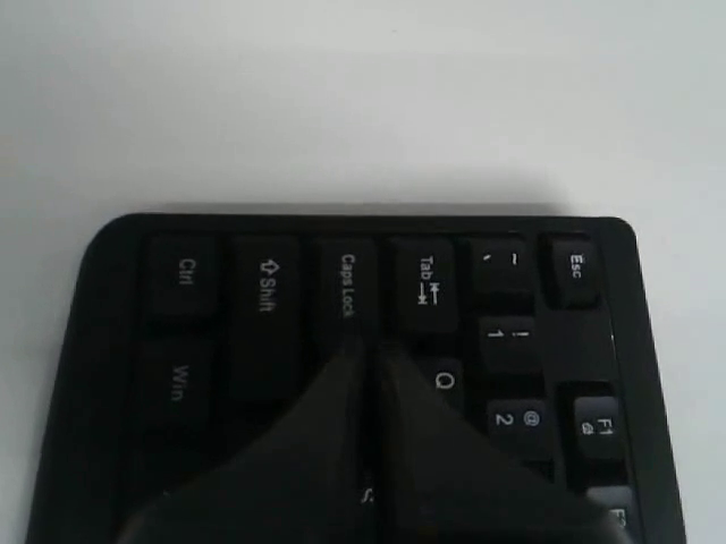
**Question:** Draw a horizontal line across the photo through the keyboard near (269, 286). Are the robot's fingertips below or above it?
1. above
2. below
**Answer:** 2. below

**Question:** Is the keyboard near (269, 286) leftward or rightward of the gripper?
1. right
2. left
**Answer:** 2. left

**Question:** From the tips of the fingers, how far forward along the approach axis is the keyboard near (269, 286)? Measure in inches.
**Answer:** 0.7 inches

